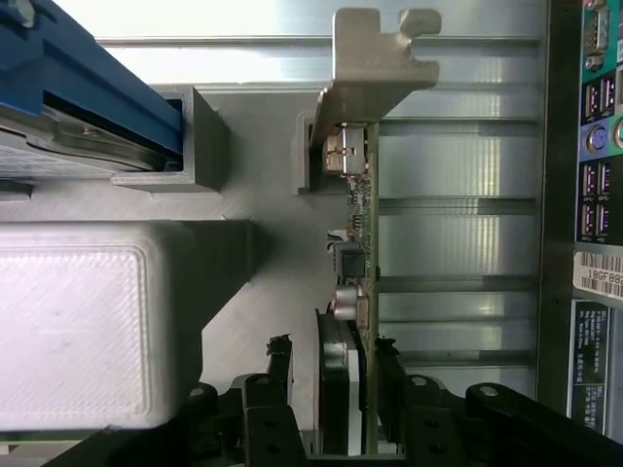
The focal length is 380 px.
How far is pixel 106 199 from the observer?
18.8 centimetres

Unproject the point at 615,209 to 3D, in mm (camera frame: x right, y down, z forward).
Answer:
(125, -12, 156)

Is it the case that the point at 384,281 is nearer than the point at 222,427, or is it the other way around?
the point at 222,427

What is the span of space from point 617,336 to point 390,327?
0.347 feet

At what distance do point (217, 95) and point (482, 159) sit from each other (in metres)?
0.135

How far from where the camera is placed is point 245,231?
17.9 centimetres

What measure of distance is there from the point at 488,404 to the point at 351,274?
2.01 inches

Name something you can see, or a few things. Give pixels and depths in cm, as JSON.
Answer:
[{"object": "upright gpu", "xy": [366, 244], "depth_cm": 11.7}]

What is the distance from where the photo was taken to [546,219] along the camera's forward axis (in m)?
0.179

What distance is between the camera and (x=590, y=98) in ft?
0.549

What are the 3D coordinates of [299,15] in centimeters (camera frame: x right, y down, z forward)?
(-0.6, -11.1, 18.8)

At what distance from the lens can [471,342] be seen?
0.651 feet

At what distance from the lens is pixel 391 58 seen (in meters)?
0.067

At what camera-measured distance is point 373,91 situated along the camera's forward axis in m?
0.075

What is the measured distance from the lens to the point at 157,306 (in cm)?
5.0

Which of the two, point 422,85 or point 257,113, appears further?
point 257,113

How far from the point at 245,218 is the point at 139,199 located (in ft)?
0.174
